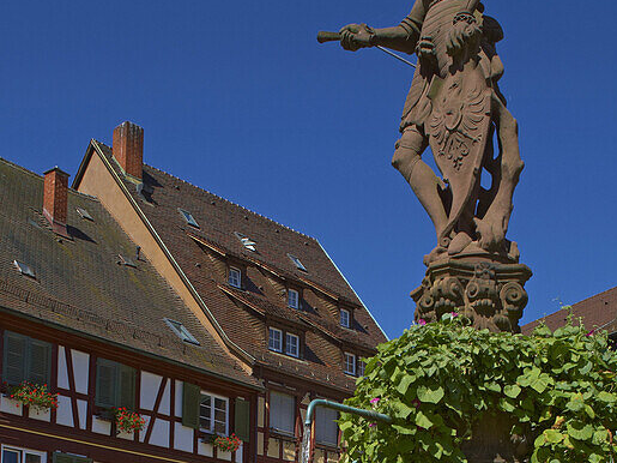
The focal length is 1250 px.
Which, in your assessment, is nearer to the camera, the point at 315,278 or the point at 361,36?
the point at 361,36

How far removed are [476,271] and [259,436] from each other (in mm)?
25668

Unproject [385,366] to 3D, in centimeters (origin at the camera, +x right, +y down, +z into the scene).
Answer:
(45, 79, 729)

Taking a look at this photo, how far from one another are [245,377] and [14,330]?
797 centimetres

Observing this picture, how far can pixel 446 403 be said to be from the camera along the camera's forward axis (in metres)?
7.11

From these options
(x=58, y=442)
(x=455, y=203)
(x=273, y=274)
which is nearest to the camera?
(x=455, y=203)

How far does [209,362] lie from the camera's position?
3182 cm

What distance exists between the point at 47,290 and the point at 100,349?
180 centimetres

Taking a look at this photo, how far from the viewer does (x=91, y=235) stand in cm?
3445

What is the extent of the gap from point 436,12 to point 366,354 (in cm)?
2933

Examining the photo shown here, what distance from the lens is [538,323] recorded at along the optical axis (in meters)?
7.83

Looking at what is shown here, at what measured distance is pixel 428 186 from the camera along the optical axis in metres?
8.60

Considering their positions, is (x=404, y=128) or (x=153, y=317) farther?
(x=153, y=317)

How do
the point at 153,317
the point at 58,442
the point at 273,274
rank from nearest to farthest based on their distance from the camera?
the point at 58,442, the point at 153,317, the point at 273,274

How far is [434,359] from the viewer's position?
7.03m

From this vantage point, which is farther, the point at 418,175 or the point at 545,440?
the point at 418,175

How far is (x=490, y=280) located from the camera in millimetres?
8068

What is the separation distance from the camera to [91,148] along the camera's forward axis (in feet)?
127

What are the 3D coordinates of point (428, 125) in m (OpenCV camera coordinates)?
(0.84, -0.74, 8.76)

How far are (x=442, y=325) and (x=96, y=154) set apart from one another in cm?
3203

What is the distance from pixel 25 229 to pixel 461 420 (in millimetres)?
25208

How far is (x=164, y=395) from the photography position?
30.2 meters

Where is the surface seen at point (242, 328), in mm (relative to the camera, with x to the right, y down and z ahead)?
(-1834, 2685, 34689)
